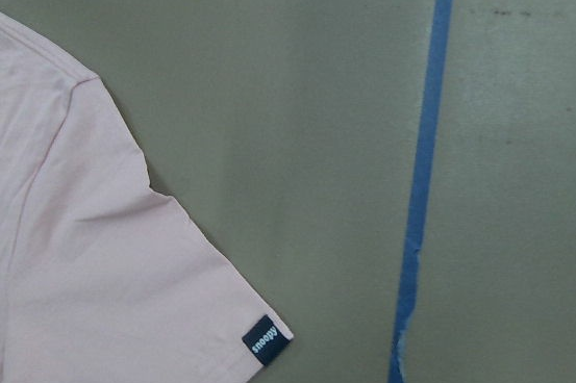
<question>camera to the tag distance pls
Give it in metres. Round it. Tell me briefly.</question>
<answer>Looks like 0.27 meters.</answer>
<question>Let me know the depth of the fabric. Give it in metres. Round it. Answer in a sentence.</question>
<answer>Its depth is about 0.28 meters.</answer>
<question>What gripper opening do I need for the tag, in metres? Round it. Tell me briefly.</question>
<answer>0.02 meters</answer>
